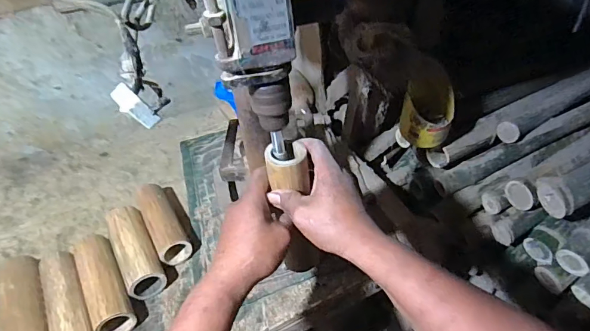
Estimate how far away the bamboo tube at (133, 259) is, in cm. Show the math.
Edge pixels: (118, 207), (152, 298)
True size: about 16.4 cm
Size in pixels = sqrt((152 - 118)^2 + (298 - 207)^2) = 97 px
Focal length: about 420 px
Distance = focal length * true size / size in pixels = 420 * 16.4 / 97 = 71.0 cm
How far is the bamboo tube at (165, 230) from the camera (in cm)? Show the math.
Edge pixels: (146, 185), (182, 264)
True size: about 15.6 cm
Size in pixels = sqrt((182 - 146)^2 + (264 - 185)^2) = 87 px
Distance = focal length * true size / size in pixels = 420 * 15.6 / 87 = 75.3 cm
